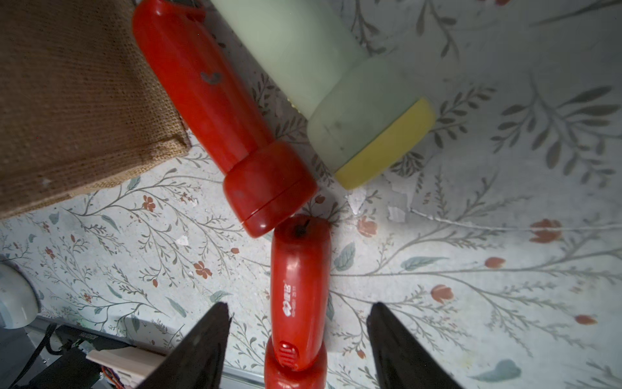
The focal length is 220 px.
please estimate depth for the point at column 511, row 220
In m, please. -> roughly 0.11 meters
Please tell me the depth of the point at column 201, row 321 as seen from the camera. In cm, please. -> roughly 8 centimeters
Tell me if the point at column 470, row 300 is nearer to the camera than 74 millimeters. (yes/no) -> no
